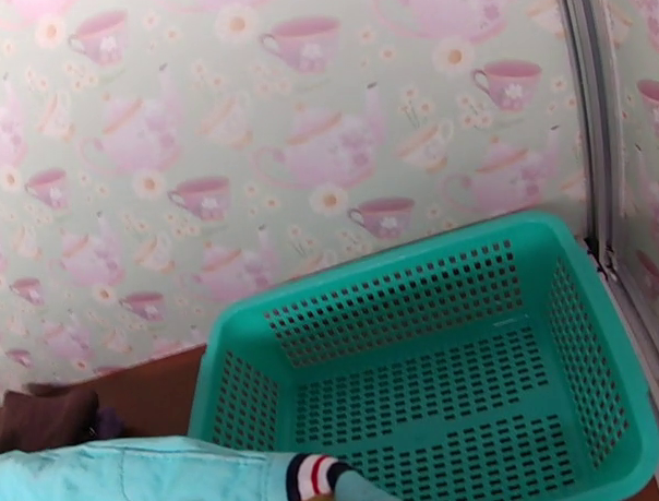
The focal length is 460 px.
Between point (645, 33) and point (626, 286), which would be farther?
point (626, 286)

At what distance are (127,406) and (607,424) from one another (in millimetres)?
590

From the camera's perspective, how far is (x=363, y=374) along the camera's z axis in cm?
46.3

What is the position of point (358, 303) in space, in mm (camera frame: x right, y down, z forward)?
(27, 51, 440)

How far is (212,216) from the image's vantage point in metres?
0.48

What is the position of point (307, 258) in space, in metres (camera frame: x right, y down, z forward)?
(-0.025, 0.009, 0.518)

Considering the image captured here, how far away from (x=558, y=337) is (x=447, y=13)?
1.009 ft

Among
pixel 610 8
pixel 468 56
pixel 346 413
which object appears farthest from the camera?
pixel 346 413

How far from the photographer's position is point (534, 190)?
46.3 cm

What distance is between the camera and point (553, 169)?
446 mm

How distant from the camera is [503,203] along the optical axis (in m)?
0.47

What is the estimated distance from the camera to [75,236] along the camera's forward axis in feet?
1.61

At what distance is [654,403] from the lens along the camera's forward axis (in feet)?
1.04

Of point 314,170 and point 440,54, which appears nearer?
point 440,54

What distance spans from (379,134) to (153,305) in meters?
0.35

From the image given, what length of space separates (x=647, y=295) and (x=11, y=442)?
35.48 inches

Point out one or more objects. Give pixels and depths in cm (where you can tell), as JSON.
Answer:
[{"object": "striped waistband", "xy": [311, 477]}, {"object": "teal mesh basket", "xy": [424, 378]}, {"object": "dark brown folded cloth", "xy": [44, 416], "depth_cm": 53.6}]

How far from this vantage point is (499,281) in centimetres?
41.3
